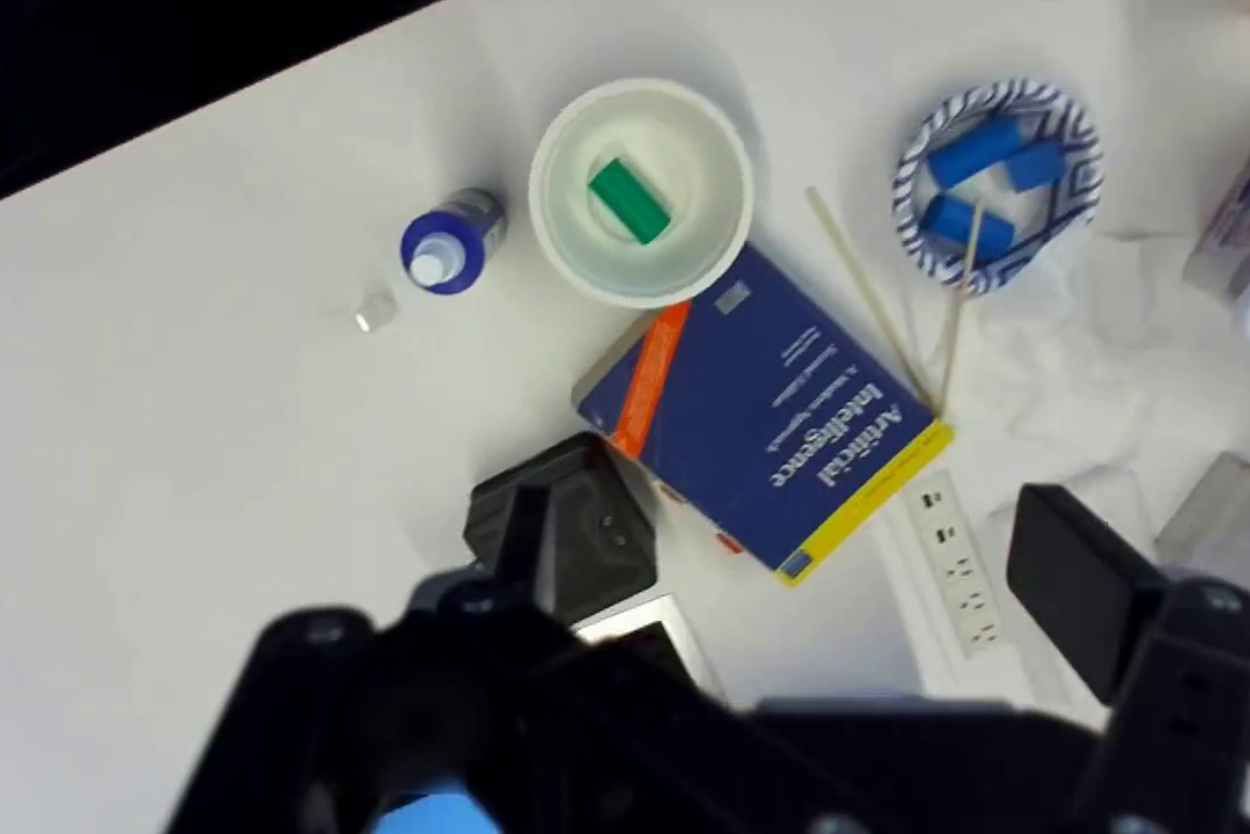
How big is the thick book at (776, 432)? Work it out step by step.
True size: about 24.3 cm
Opposite edges: (650, 315), (867, 516)
Size in pixels = sqrt((867 - 650)^2 + (516 - 315)^2) = 296 px
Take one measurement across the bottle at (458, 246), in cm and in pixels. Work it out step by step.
True size: about 4.8 cm
Opposite edges: (433, 208), (479, 277)
Size in pixels = sqrt((479 - 433)^2 + (277 - 208)^2) = 83 px
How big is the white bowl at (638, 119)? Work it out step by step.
True size: about 15.5 cm
Opposite edges: (641, 79), (641, 307)
Size in pixels = 307 - 79 = 228 px
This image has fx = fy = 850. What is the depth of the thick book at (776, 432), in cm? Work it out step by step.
Depth = focal length * true size / size in pixels = 850 * 24.3 / 296 = 69.8 cm
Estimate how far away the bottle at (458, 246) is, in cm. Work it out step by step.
Depth = focal length * true size / size in pixels = 850 * 4.8 / 83 = 49.2 cm
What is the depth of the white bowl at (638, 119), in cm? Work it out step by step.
Depth = focal length * true size / size in pixels = 850 * 15.5 / 228 = 57.8 cm
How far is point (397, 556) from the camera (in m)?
0.74
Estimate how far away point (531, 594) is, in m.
0.12
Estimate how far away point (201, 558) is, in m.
0.73
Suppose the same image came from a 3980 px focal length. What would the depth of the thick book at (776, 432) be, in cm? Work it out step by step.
Depth = focal length * true size / size in pixels = 3980 * 24.3 / 296 = 326.7 cm
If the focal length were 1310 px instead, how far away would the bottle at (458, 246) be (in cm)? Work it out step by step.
Depth = focal length * true size / size in pixels = 1310 * 4.8 / 83 = 75.8 cm
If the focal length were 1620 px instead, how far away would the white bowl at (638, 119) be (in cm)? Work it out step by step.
Depth = focal length * true size / size in pixels = 1620 * 15.5 / 228 = 110.1 cm
